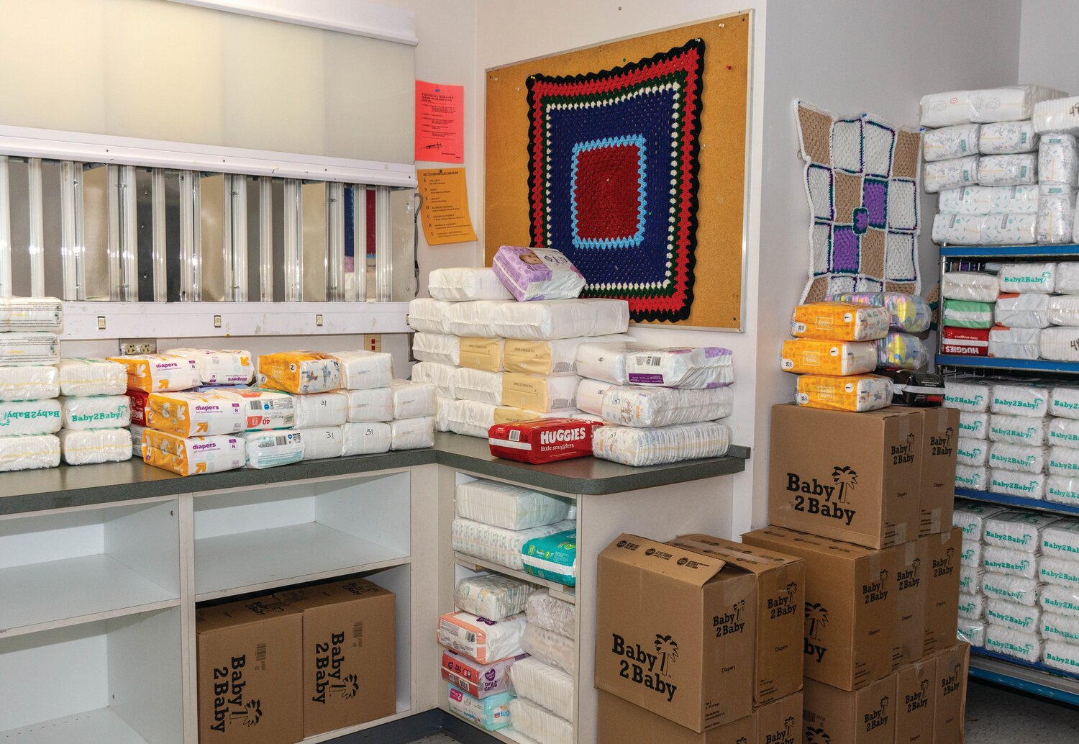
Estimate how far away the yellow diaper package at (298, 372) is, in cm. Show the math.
Edges: (256, 373), (340, 373)
Physical size ≈ 25.1 cm
Apparent size = 340 - 256 = 84 px
Focal length ≈ 950 px
Depth = focal length * physical size / apparent size = 950 * 25.1 / 84 = 283.9 cm
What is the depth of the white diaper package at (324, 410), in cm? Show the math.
Edges: (294, 412), (347, 408)
Physical size ≈ 15.9 cm
Apparent size = sqrt((347 - 294)^2 + (412 - 408)^2) = 53 px
Depth = focal length * physical size / apparent size = 950 * 15.9 / 53 = 285.0 cm
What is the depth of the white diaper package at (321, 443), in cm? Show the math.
Edges: (301, 440), (343, 440)
Physical size ≈ 12.5 cm
Apparent size = 343 - 301 = 42 px
Depth = focal length * physical size / apparent size = 950 * 12.5 / 42 = 282.7 cm
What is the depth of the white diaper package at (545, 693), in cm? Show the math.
Edges: (510, 668), (574, 700)
Physical size ≈ 21.0 cm
Apparent size = sqrt((574 - 510)^2 + (700 - 668)^2) = 72 px
Depth = focal length * physical size / apparent size = 950 * 21.0 / 72 = 277.1 cm
